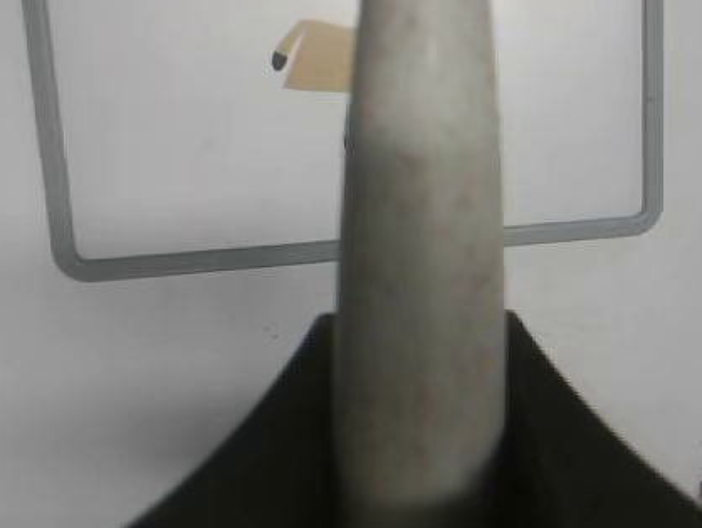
Question: please estimate depth for the board at <54, 138>
In m, please.
Answer: Around 0.306 meters.

Question: When you look at this picture and think about how far things are from the camera, which would you say is nearer, the spot at pixel <585, 315> or the handle at <420, 174>?
Answer: The handle at <420, 174>, by the look of it.

Question: For this image, determine the depth of the spot at pixel <657, 291>. In m, please.
Answer: It's about 0.328 meters away.

Question: does the spot at pixel <647, 143> exceed 0.39 meters in distance from the camera
Reply YES or NO.
Answer: NO.

Question: How much distance separates the camera from the spot at pixel <182, 172> (m)?
Answer: Approximately 0.309 meters.

Question: Quick one: depth of the spot at pixel <227, 263> (m)?
Answer: Roughly 0.317 meters from the viewpoint.

Question: Could you estimate how far the spot at pixel <118, 367> is from the camera (m)?
Answer: About 0.327 meters.

